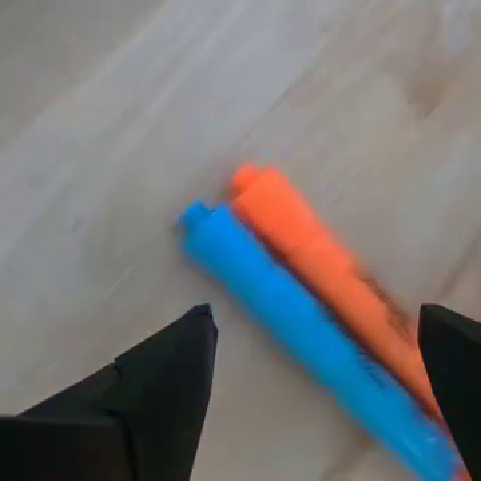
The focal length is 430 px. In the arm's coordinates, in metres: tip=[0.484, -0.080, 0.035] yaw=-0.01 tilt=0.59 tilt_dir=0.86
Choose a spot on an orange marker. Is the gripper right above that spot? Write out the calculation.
Orange marker: at (269, 206)
Spot straight below the gripper: (282, 315)
Gap right in the image ≈ -0.003 m
Gap up in the image ≈ 0.032 m
Image right, in the arm's axes = (cos(yaw), sin(yaw)) = (cos(-0.01), sin(-0.01)) = (1.000, -0.010)
Image up, in the arm's axes = (-sin(yaw), cos(yaw)) = (0.010, 1.000)
Move = gap right * image right + gap up * image up = -0.003 * (1.000, -0.010) + 0.032 * (0.010, 1.000) = (-0.003, 0.032) m
New position = tip + move = (0.484, -0.080) + (-0.003, 0.032) = (0.481, -0.048) m
Distance to move = sqrt((-0.003)^2 + 0.032^2) = 0.032 m
Lined up (within 0.02 m)? 0.032 >= 0.02, so no
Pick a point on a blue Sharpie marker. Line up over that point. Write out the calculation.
Blue Sharpie marker: at (219, 242)
Spot straight below the gripper: (282, 315)
Gap right in the image ≈ -0.018 m
Gap up in the image ≈ 0.021 m
Image right, in the arm's axes = (cos(yaw), sin(yaw)) = (cos(-0.01), sin(-0.01)) = (1.000, -0.010)
Image up, in the arm's axes = (-sin(yaw), cos(yaw)) = (0.010, 1.000)
Move = gap right * image right + gap up * image up = -0.018 * (1.000, -0.010) + 0.021 * (0.010, 1.000) = (-0.018, 0.021) m
New position = tip + move = (0.484, -0.080) + (-0.018, 0.021) = (0.466, -0.059) m
Distance to move = sqrt((-0.018)^2 + 0.021^2) = 0.028 m
Lined up already (within 0.02 m)? 0.028 >= 0.02, so no
